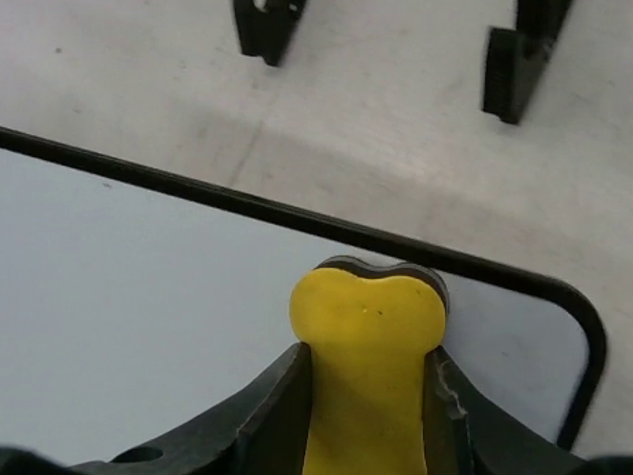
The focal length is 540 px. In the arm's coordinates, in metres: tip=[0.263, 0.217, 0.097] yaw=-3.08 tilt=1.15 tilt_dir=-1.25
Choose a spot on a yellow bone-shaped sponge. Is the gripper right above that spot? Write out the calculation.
Yellow bone-shaped sponge: pixel (371, 330)
Spot straight below the gripper: (368, 358)
Error right in the image ≈ 0.007 m
Error up in the image ≈ 0.007 m
Image right, in the arm's axes = (cos(yaw), sin(yaw)) = (cos(-3.08), sin(-3.08)) = (-0.998, -0.062)
Image up, in the arm's axes = (-sin(yaw), cos(yaw)) = (0.062, -0.998)
Move = error right × image right + error up × image up = 0.007 × (-0.998, -0.062) + 0.007 × (0.062, -0.998) = (-0.007, -0.007) m
New position = tip + move = (0.263, 0.217) + (-0.007, -0.007) = (0.256, 0.210) m
Distance to move = √((-0.007)² + (-0.007)²) = 0.010 m
Lined up (within 0.02 m)? 0.010 < 0.02, so yes
